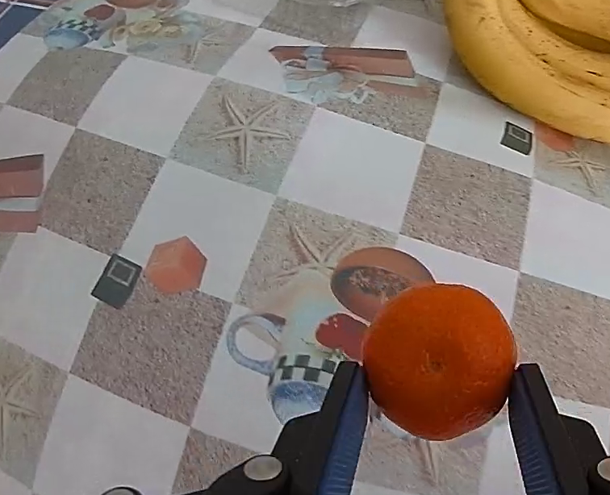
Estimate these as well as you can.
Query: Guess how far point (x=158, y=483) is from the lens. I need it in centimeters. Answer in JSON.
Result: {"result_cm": 19.2}
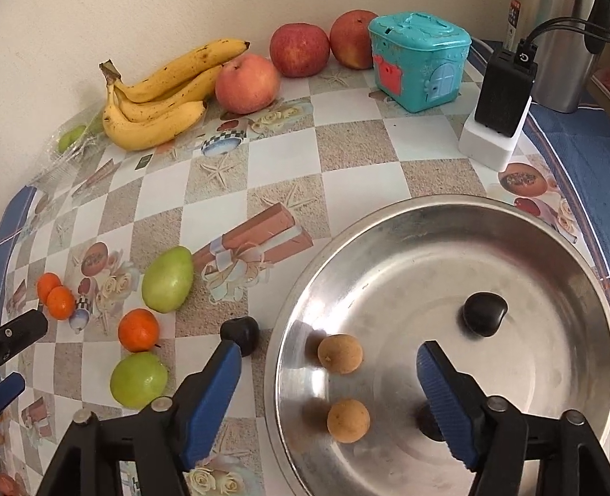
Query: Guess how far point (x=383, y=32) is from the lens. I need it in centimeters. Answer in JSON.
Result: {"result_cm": 20.1}
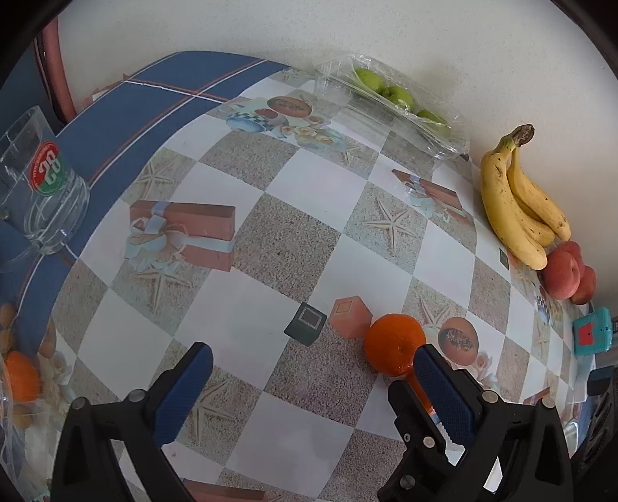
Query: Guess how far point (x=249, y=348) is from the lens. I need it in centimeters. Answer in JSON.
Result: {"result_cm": 13.4}
